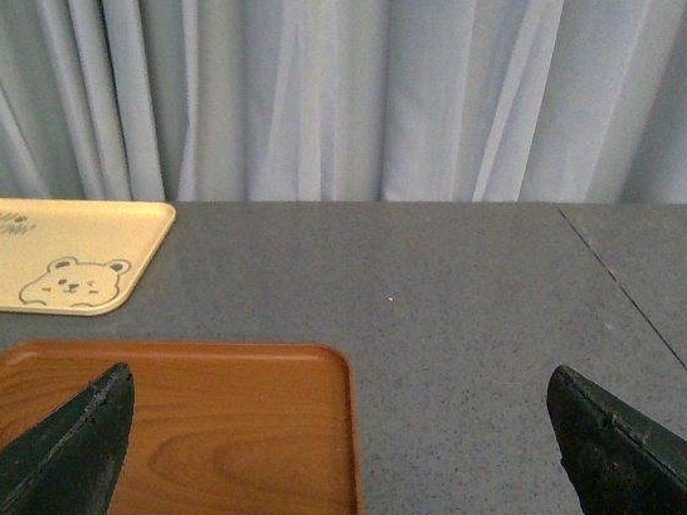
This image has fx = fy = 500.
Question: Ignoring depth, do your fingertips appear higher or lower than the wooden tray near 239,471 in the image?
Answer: Higher

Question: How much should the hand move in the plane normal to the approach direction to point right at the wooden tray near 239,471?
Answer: Left 5.0 centimetres; down 22.6 centimetres

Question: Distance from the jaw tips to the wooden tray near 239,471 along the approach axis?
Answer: 15.3 centimetres

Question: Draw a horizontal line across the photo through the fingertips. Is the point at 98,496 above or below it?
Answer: Below

